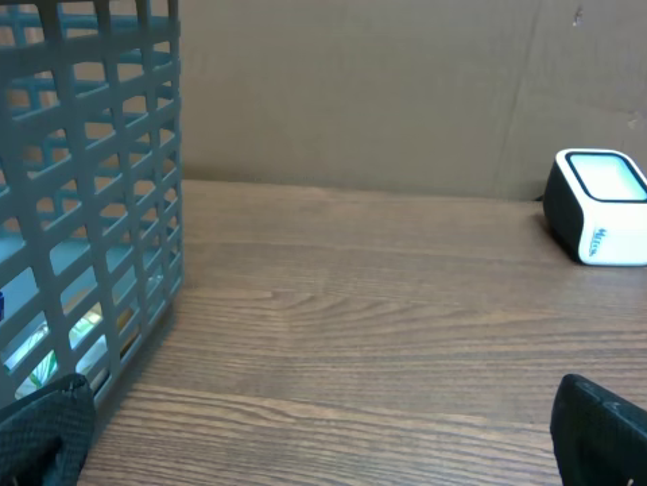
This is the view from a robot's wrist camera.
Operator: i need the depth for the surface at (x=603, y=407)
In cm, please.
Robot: ~7.6 centimeters
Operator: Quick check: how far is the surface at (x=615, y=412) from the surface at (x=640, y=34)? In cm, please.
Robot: ~59.3 centimeters
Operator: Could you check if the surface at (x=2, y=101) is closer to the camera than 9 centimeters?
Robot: Nope
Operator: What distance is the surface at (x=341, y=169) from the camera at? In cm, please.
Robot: ~62.1 centimeters
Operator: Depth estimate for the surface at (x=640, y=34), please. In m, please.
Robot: ~0.501 meters
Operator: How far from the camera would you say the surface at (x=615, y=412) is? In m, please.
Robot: ~0.074 meters
